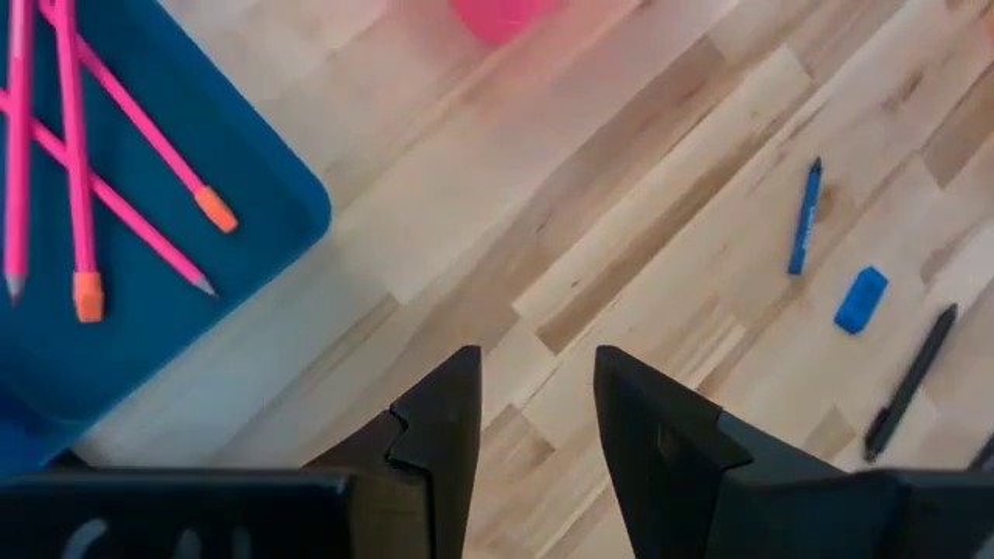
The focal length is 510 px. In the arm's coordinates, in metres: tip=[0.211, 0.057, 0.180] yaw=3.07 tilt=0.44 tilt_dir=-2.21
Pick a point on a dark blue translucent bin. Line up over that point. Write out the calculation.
Dark blue translucent bin: pixel (73, 365)
Going straight down, the gripper lands at: (437, 323)
Gap right in the image ≈ -0.187 m
Gap up in the image ≈ -0.018 m
Image right, in the arm's axes = (cos(yaw), sin(yaw)) = (cos(3.07), sin(3.07)) = (-0.997, 0.072)
Image up, in the arm's axes = (-sin(yaw), cos(yaw)) = (-0.072, -0.997)
Move = gap right × image right + gap up × image up = -0.187 × (-0.997, 0.072) + (-0.018) × (-0.072, -0.997) = (0.188, 0.004) m
Target = tip + move = (0.211, 0.057) + (0.188, 0.004) = (0.399, 0.061) m
Distance to move = √(0.188² + 0.004²) = 0.188 m
Lined up already (within 0.02 m)? 0.188 ≥ 0.02, so no
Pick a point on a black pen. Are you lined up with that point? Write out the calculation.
Black pen: pixel (889, 418)
Going straight down, the gripper lands at: (437, 323)
Gap right in the image ≈ 0.346 m
Gap up in the image ≈ -0.080 m
Image right, in the arm's axes = (cos(yaw), sin(yaw)) = (cos(3.07), sin(3.07)) = (-0.997, 0.072)
Image up, in the arm's axes = (-sin(yaw), cos(yaw)) = (-0.072, -0.997)
Move = gap right × image right + gap up × image up = 0.346 × (-0.997, 0.072) + (-0.080) × (-0.072, -0.997) = (-0.339, 0.105) m
Target = tip + move = (0.211, 0.057) + (-0.339, 0.105) = (-0.128, 0.162) m
Distance to move = √((-0.339)² + 0.105²) = 0.355 m
Lined up (within 0.02 m)? 0.355 ≥ 0.02, so no
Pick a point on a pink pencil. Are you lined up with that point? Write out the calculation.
Pink pencil: pixel (118, 207)
Going straight down, the gripper lands at: (437, 323)
Gap right in the image ≈ -0.165 m
Gap up in the image ≈ 0.062 m
Image right, in the arm's axes = (cos(yaw), sin(yaw)) = (cos(3.07), sin(3.07)) = (-0.997, 0.072)
Image up, in the arm's axes = (-sin(yaw), cos(yaw)) = (-0.072, -0.997)
Move = gap right × image right + gap up × image up = -0.165 × (-0.997, 0.072) + 0.062 × (-0.072, -0.997) = (0.160, -0.074) m
Target = tip + move = (0.211, 0.057) + (0.160, -0.074) = (0.371, -0.017) m
Distance to move = √(0.160² + (-0.074)²) = 0.176 m
Lined up (within 0.02 m)? 0.176 ≥ 0.02, so no
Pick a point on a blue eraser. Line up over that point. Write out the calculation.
Blue eraser: pixel (864, 295)
Going straight down, the gripper lands at: (437, 323)
Gap right in the image ≈ 0.323 m
Gap up in the image ≈ 0.014 m
Image right, in the arm's axes = (cos(yaw), sin(yaw)) = (cos(3.07), sin(3.07)) = (-0.997, 0.072)
Image up, in the arm's axes = (-sin(yaw), cos(yaw)) = (-0.072, -0.997)
Move = gap right × image right + gap up × image up = 0.323 × (-0.997, 0.072) + 0.014 × (-0.072, -0.997) = (-0.323, 0.009) m
Target = tip + move = (0.211, 0.057) + (-0.323, 0.009) = (-0.112, 0.066) m
Distance to move = √((-0.323)² + 0.009²) = 0.323 m
Lined up already (within 0.02 m)? 0.323 ≥ 0.02, so no
